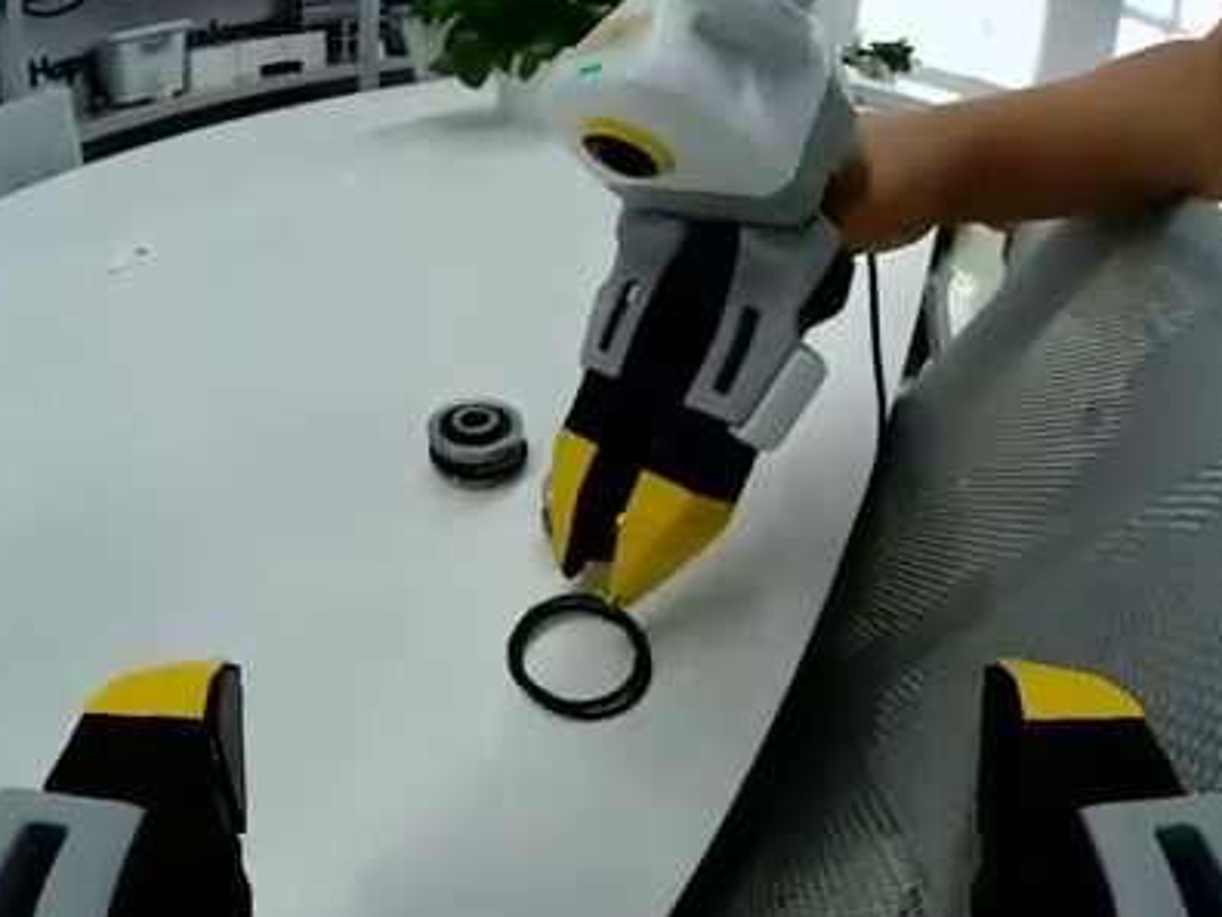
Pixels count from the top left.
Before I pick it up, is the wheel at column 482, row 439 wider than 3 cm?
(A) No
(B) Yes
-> B
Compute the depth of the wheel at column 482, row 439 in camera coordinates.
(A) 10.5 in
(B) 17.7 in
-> A
